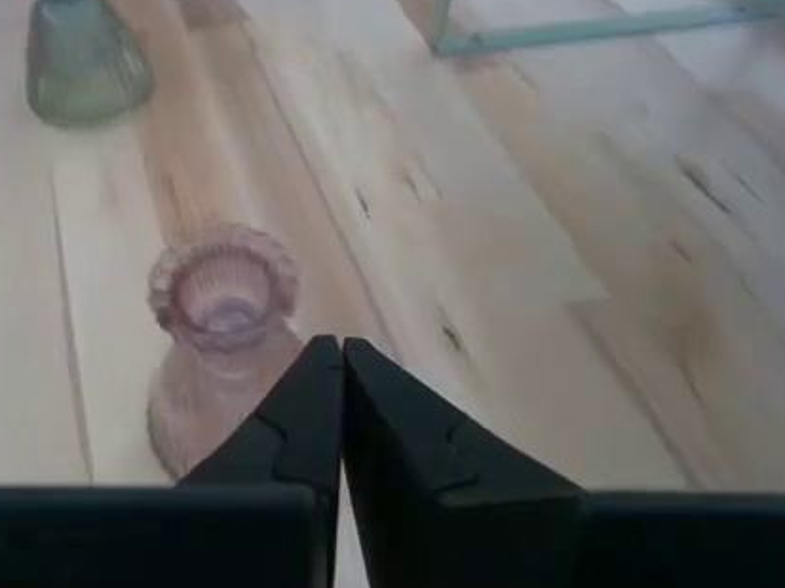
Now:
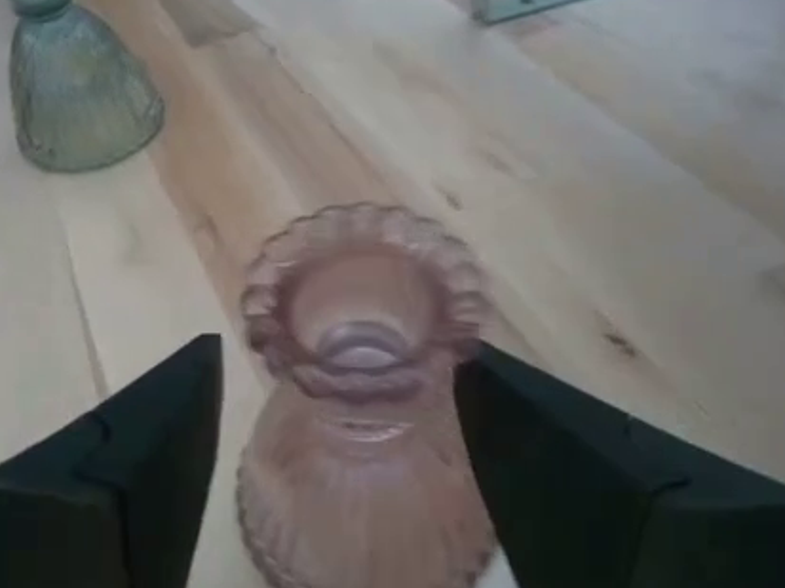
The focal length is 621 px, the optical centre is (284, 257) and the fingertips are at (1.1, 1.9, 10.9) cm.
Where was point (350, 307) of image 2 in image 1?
[226, 288]
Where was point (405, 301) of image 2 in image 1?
[260, 289]
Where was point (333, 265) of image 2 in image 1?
[216, 261]
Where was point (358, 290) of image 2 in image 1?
[232, 276]
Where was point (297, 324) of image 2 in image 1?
[188, 292]
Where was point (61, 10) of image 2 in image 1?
out of view
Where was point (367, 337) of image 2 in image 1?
[233, 307]
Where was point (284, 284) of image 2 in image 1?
[180, 270]
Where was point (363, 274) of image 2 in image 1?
[237, 267]
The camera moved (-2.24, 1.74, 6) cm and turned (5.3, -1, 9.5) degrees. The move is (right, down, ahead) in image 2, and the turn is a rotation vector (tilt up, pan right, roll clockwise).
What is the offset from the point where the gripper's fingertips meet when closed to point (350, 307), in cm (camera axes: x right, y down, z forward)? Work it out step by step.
Same point in image 1: (226, 288)
Lens distortion: small
With the camera's turn undone = (226, 288) rotated by (-5.3, 1, -9.5) degrees = (247, 354)
Disparity in x = 247 − 350 = -103 px
Pixels from centre = 247 − 284 = -37 px
Depth = (focal length × move right − pixels from centre × move ahead) / disparity = (621 × (-2.24) − (-37) × 6) / (-103) = (-1391.04 − (-222)) / (-103) = -1169.04 / (-103) = 11.3 cm
Right of the camera = (x − centre x) × depth / focal length = (350 − 284) × 11.3 / 621 = 1.2 cm
Down from the camera = (y − centre y) × depth / focal length = (307 − 257) × 11.3 / 621 = 0.9 cm
From the fingertips = (right, down, depth) − fingertips = (1.2, 0.9, 11.3) − (1.1, 1.9, 10.9) = (0.1, -1.0, 0.4) cm
If I closed now, would that point be between the fingertips? maybe
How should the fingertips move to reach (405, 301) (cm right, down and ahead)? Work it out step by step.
Same point in image 1: (260, 289)
Lens distortion: small
With the camera's turn undone = (260, 289) rotated by (-5.3, 1, -9.5) degrees = (281, 349)
Disparity in x = 281 − 405 = -124 px
Pixels from centre = 281 − 284 = -3 px
Depth = (focal length × move right − pixels from centre × move ahead) / disparity = (621 × (-2.24) − (-3) × 6) / (-124) = (-1391.04 − (-18)) / (-124) = -1373.04 / (-124) = 11.1 cm
Right of the camera = (x − centre x) × depth / focal length = (405 − 284) × 11.1 / 621 = 2.2 cm
Down from the camera = (y − centre y) × depth / focal length = (301 − 257) × 11.1 / 621 = 0.8 cm
From the fingertips = (right, down, depth) − fingertips = (2.2, 0.8, 11.1) − (1.1, 1.9, 10.9) = (1.1, -1.1, 0.2) cm
If I closed now, would that point be between the fingertips? yes
